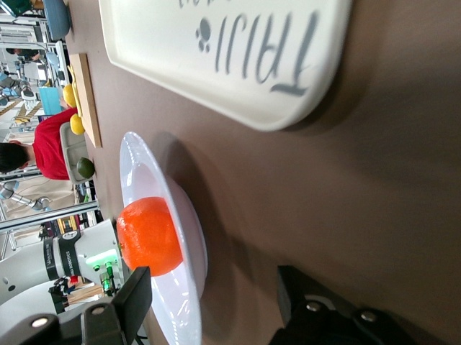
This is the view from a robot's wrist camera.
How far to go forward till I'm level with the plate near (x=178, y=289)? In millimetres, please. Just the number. 121
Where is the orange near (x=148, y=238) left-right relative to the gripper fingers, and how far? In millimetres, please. 58 to the left
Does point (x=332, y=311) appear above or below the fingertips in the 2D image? below
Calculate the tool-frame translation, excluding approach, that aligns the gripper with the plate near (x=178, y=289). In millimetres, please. 45 to the left, 77 down
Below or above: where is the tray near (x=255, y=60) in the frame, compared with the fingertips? above
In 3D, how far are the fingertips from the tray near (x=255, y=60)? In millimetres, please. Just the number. 120
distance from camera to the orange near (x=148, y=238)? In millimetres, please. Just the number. 229
